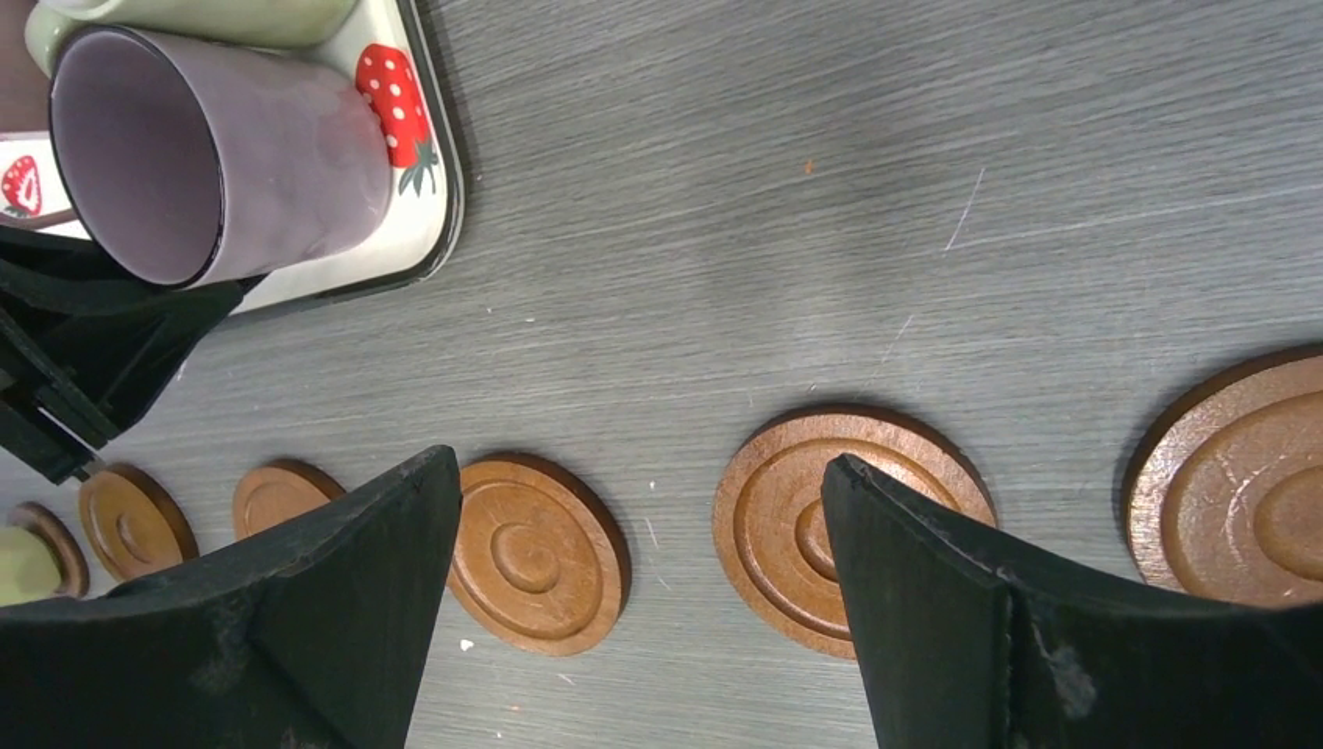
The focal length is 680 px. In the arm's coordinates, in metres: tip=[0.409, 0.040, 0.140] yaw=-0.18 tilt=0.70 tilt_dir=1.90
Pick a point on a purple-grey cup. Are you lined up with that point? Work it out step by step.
Purple-grey cup: pixel (222, 163)
Going straight down, the gripper lands at: (769, 346)
Error right in the picture ≈ -0.181 m
Error up in the picture ≈ 0.069 m
Picture right, in the arm's axes = (cos(yaw), sin(yaw)) = (cos(-0.18), sin(-0.18)) = (0.984, -0.179)
Picture up, in the arm's axes = (-sin(yaw), cos(yaw)) = (0.179, 0.984)
Move = error right × picture right + error up × picture up = -0.181 × (0.984, -0.179) + 0.069 × (0.179, 0.984) = (-0.166, 0.100) m
Goal = tip + move = (0.409, 0.040) + (-0.166, 0.100) = (0.243, 0.140) m
Distance to move = √((-0.166)² + 0.100²) = 0.194 m
Lined up (within 0.02 m)? 0.194 ≥ 0.02, so no
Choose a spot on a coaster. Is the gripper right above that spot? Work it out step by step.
Coaster: pixel (539, 568)
Going straight down, the gripper lands at: (769, 346)
Error right in the picture ≈ -0.112 m
Error up in the picture ≈ -0.124 m
Picture right, in the arm's axes = (cos(yaw), sin(yaw)) = (cos(-0.18), sin(-0.18)) = (0.984, -0.179)
Picture up, in the arm's axes = (-sin(yaw), cos(yaw)) = (0.179, 0.984)
Move = error right × picture right + error up × picture up = -0.112 × (0.984, -0.179) + (-0.124) × (0.179, 0.984) = (-0.132, -0.102) m
Goal = tip + move = (0.409, 0.040) + (-0.132, -0.102) = (0.277, -0.062) m
Distance to move = √((-0.132)² + (-0.102)²) = 0.167 m
Lined up (within 0.02 m)? 0.167 ≥ 0.02, so no
